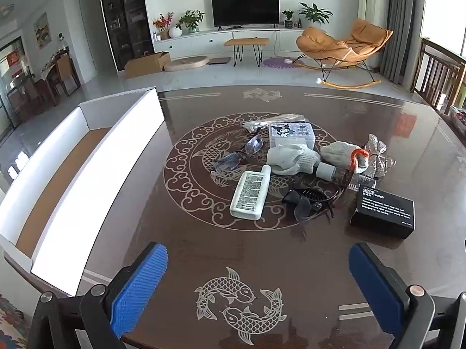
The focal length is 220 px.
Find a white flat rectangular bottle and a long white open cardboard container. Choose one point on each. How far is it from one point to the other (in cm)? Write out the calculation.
White flat rectangular bottle: pixel (249, 192), depth ~ 35.6 cm
Long white open cardboard container: pixel (120, 156), depth ~ 38.8 cm
Difference across the image ~ 28.1 cm
Depth difference = 38.8 - 35.6 = 3.2 cm
Distance = sqrt(difference across the image**2 + depth difference**2) = sqrt(28.1**2 + 3.2**2) = 28.3 cm
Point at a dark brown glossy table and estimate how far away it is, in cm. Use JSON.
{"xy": [420, 156], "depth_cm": 45.6}
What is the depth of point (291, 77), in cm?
206.2
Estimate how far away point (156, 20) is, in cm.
233.1
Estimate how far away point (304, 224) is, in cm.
32.5
